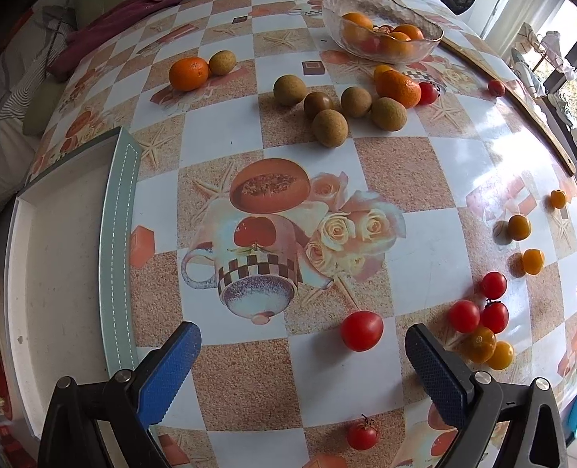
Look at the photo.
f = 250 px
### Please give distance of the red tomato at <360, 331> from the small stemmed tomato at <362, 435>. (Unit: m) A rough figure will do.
about 0.06 m

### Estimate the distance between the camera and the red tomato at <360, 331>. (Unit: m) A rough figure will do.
about 0.11 m

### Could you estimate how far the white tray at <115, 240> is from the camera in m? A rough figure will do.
about 0.13 m

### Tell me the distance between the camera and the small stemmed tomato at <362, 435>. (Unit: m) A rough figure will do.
about 0.10 m

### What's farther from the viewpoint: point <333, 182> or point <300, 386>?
point <333, 182>

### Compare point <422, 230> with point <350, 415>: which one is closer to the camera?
point <350, 415>

